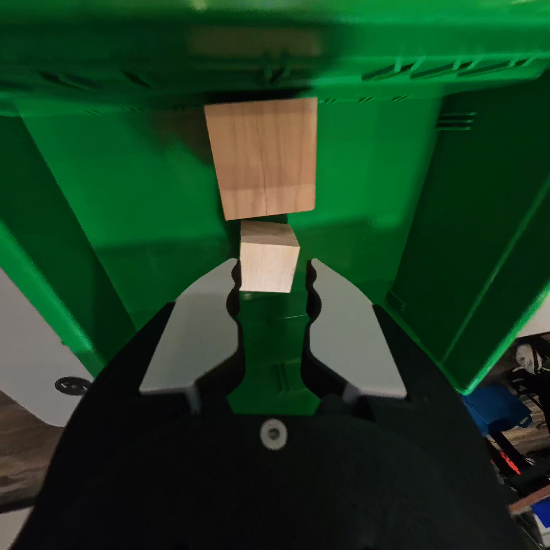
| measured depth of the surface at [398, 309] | 24 cm |
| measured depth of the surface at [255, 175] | 12 cm |
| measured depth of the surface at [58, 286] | 14 cm |
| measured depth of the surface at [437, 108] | 16 cm |
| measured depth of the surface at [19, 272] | 13 cm |
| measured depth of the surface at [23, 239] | 12 cm |
